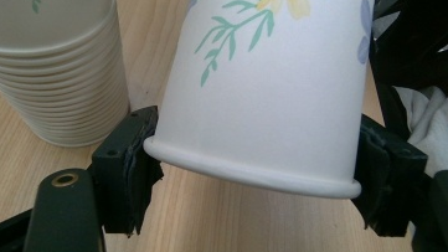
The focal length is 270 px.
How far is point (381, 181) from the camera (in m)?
0.076
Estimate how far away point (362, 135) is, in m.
0.086
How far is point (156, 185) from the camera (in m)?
0.187
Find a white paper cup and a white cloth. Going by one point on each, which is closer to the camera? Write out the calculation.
White paper cup: pixel (258, 124), depth ≈ 6.1 cm
White cloth: pixel (443, 118), depth ≈ 25.2 cm
Depths: 6.1 < 25.2
Answer: white paper cup
